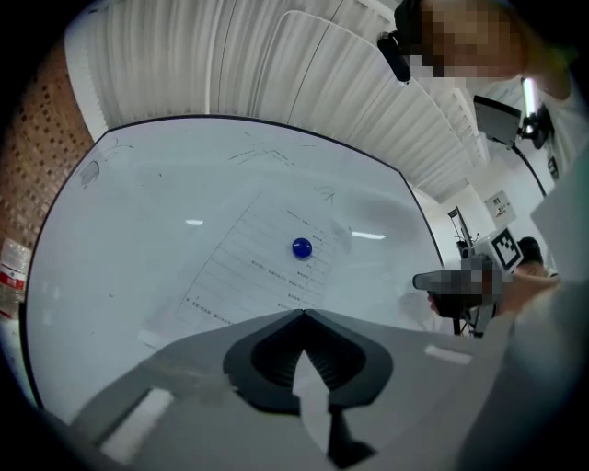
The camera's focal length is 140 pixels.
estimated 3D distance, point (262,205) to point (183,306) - 168 mm
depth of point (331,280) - 189 mm
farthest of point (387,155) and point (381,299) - point (387,155)
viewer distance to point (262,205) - 206 mm
